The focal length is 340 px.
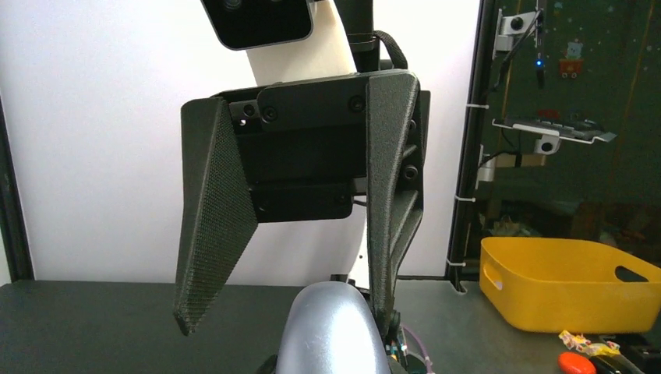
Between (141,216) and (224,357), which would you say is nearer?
(224,357)

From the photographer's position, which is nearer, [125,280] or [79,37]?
[79,37]

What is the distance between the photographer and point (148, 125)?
72.7 cm

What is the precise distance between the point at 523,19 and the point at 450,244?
0.497 m

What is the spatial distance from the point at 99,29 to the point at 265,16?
2.452 feet

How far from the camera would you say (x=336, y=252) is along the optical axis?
808mm

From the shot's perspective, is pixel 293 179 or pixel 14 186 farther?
pixel 14 186

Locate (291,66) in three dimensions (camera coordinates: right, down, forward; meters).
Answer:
(-0.019, -0.057, 0.156)

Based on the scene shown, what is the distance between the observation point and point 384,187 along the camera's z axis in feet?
0.374

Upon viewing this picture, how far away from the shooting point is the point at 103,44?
27.05 inches

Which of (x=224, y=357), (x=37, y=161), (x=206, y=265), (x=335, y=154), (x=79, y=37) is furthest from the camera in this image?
(x=37, y=161)

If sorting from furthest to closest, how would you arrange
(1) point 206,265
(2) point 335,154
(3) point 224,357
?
(3) point 224,357, (2) point 335,154, (1) point 206,265

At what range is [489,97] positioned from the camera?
2.374 ft

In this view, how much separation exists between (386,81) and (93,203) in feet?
2.795

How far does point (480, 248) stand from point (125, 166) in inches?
31.74

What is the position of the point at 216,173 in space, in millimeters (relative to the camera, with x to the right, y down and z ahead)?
(-45, -6, 130)

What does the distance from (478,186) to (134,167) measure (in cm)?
77.7

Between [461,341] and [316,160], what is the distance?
57.4cm

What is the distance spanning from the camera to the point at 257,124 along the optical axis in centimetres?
16.1

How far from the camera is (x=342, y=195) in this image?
0.166 m

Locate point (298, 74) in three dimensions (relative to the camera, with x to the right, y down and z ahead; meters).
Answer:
(-0.016, -0.053, 0.157)

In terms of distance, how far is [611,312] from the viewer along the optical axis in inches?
23.92

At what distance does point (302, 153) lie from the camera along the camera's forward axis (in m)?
0.163
